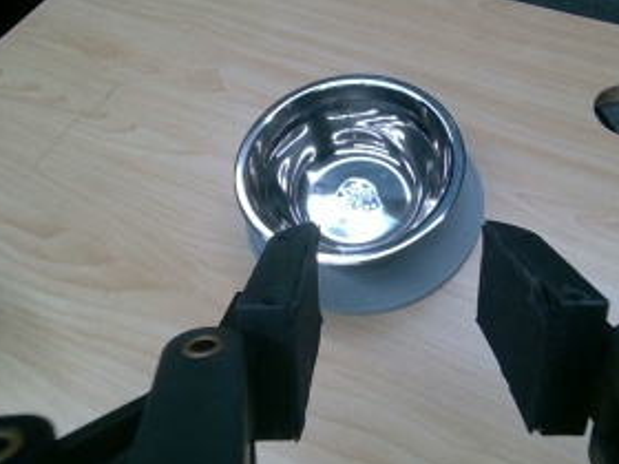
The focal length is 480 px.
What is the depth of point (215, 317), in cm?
30.1
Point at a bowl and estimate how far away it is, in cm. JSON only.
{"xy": [350, 160], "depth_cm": 32.9}
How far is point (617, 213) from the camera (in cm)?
30.7
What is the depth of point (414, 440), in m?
0.256
